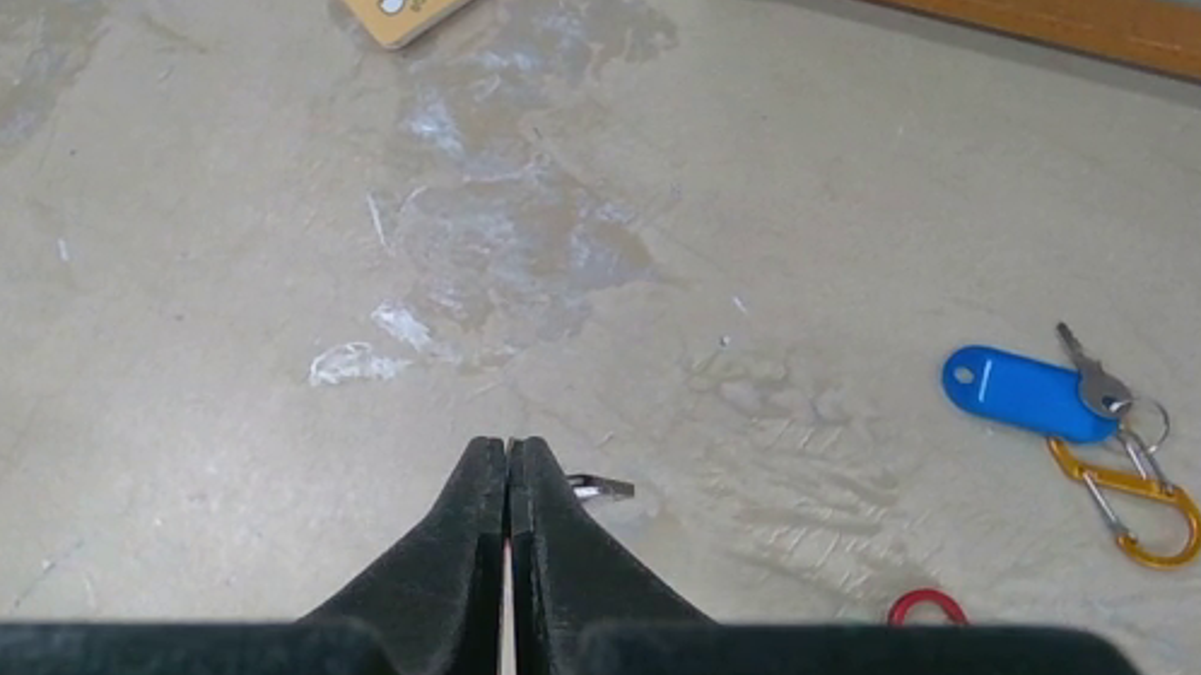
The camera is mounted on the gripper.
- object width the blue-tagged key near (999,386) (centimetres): 2.0
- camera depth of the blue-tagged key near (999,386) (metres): 0.277
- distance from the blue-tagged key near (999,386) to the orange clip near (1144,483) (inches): 1.8
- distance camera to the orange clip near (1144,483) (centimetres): 26.5
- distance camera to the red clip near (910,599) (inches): 10.3
